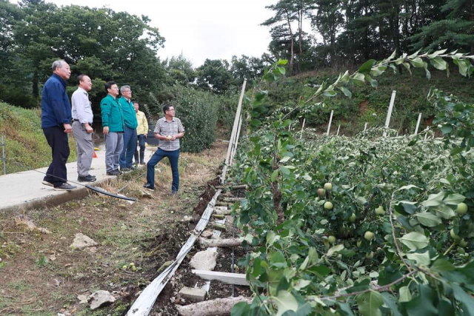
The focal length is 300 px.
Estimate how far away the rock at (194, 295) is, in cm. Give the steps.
Edges: (178, 293), (206, 294)
Real size ≈ 19.1 cm
Size in pixels = sqrt((206 - 178)^2 + (294 - 293)^2) = 28 px
Depth = focal length * real size / size in pixels = 300 * 19.1 / 28 = 204.6 cm
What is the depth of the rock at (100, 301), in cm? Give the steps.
Edges: (89, 306), (115, 297)
Real size ≈ 19.0 cm
Size in pixels = sqrt((115 - 89)^2 + (306 - 297)^2) = 28 px
Depth = focal length * real size / size in pixels = 300 * 19.0 / 28 = 203.6 cm
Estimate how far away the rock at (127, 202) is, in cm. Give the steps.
Edges: (118, 204), (134, 203)
Real size ≈ 24.2 cm
Size in pixels = sqrt((134 - 118)^2 + (204 - 203)^2) = 16 px
Depth = focal length * real size / size in pixels = 300 * 24.2 / 16 = 453.8 cm
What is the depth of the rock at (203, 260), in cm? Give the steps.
Edges: (189, 262), (216, 262)
Real size ≈ 22.8 cm
Size in pixels = 216 - 189 = 27 px
Depth = focal length * real size / size in pixels = 300 * 22.8 / 27 = 253.3 cm
